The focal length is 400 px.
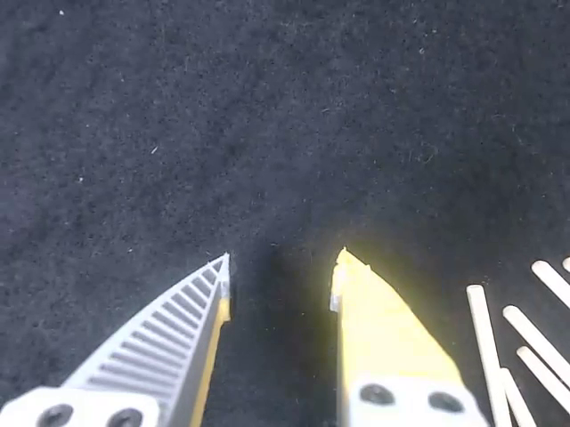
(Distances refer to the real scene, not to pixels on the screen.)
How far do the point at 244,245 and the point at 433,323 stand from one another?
7.6 cm

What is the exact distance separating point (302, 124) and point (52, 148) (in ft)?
0.285

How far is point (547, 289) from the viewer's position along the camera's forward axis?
0.154 m

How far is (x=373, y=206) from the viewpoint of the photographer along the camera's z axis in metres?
0.148

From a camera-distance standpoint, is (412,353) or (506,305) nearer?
(412,353)

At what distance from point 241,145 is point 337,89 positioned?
40 millimetres

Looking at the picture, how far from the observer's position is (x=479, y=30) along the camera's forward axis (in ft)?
0.495

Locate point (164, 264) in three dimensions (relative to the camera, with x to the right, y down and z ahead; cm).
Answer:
(-3.9, 2.0, 14.2)

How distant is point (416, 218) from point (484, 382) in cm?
6.7

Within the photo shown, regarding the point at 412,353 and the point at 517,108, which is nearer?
the point at 412,353

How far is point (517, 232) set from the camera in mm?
153

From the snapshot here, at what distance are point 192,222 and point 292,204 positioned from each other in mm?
36

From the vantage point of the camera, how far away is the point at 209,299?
0.350 feet

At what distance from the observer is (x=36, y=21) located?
0.139m

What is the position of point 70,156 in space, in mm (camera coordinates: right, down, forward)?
(-70, -18, 140)

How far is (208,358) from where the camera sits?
0.329 feet

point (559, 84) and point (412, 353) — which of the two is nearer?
point (412, 353)

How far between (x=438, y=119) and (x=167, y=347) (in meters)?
0.121

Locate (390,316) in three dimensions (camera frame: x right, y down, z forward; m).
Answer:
(0.028, 0.027, 0.100)

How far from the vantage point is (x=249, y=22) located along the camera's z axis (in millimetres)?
144

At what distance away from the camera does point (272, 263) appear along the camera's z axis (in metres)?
0.145
